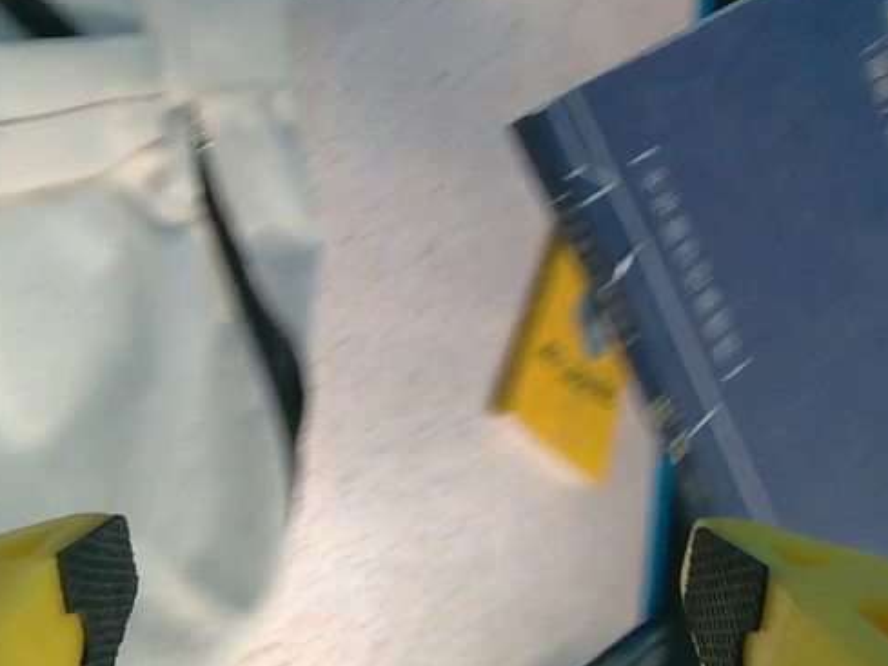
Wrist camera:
Query: Need the left-right offset of the book at pixel [763, 176] wrt the fingertips. Use cm.
Result: Approximately 7.4 centimeters to the right.
Query: What is the depth value of the book at pixel [763, 176] (cm)?
Result: 14.7 centimeters.
Query: vertical offset, wrist-cam image, gripper line to the book at pixel [763, 176]
Use cm.
Result: Just 2.8 centimeters up.
